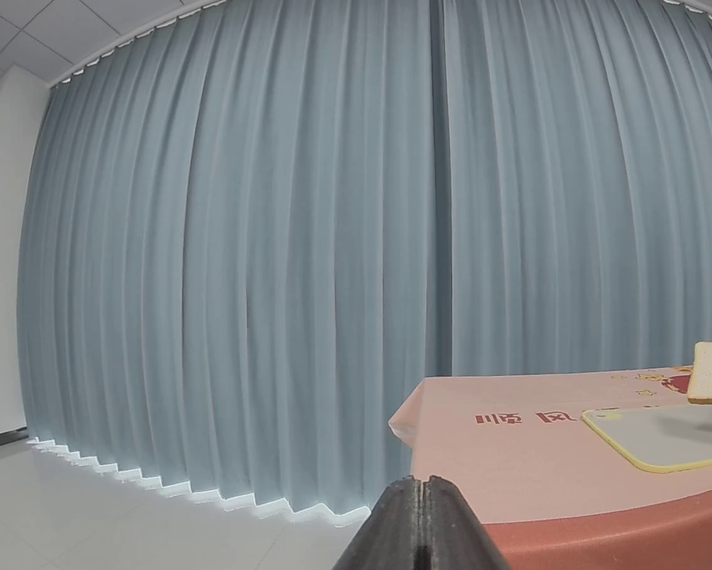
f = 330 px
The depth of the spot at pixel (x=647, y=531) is 0.4 feet.
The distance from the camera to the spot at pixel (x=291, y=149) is 4.5 feet.
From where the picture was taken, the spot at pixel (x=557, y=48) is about 3.9 feet away.
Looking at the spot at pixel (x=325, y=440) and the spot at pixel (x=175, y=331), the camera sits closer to the spot at pixel (x=325, y=440).
